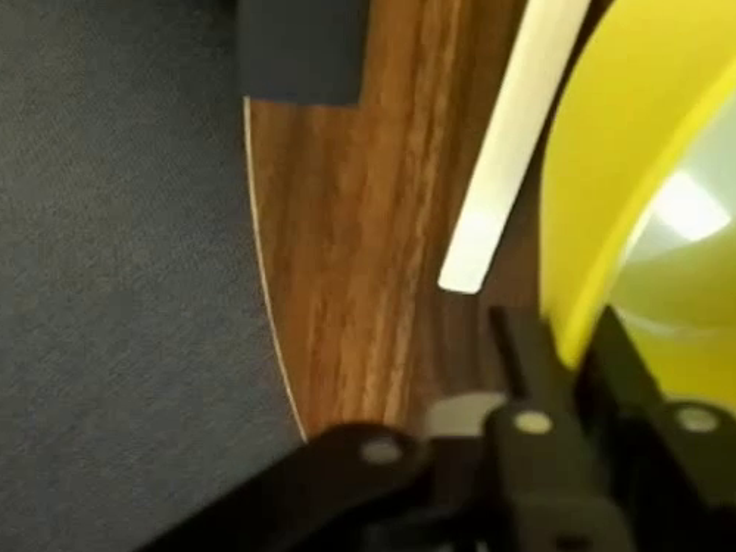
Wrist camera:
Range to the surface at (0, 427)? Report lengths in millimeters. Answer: Approximately 1114 millimeters.
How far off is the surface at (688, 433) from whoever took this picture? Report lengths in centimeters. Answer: Approximately 13 centimeters.
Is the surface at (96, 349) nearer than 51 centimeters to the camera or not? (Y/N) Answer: N.
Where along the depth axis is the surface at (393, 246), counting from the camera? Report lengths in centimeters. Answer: Approximately 26 centimeters.
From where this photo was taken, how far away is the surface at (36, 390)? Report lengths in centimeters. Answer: Approximately 109 centimeters.
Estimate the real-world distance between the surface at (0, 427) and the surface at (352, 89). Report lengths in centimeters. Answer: Approximately 97 centimeters.
